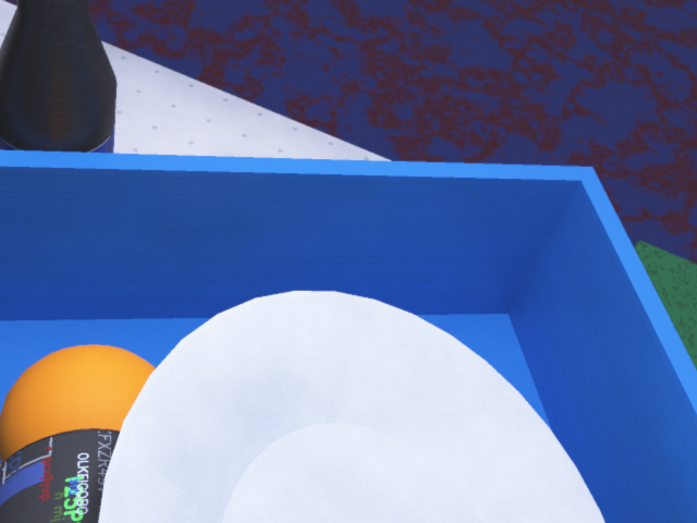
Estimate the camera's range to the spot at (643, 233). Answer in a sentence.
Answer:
Relative to the camera, the spot at (643, 233) sits at a depth of 83.3 in.
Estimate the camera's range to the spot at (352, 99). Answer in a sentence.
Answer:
Relative to the camera, the spot at (352, 99) sits at a depth of 87.1 in.
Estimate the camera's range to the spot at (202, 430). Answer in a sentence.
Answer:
Relative to the camera, the spot at (202, 430) sits at a depth of 13.3 in.
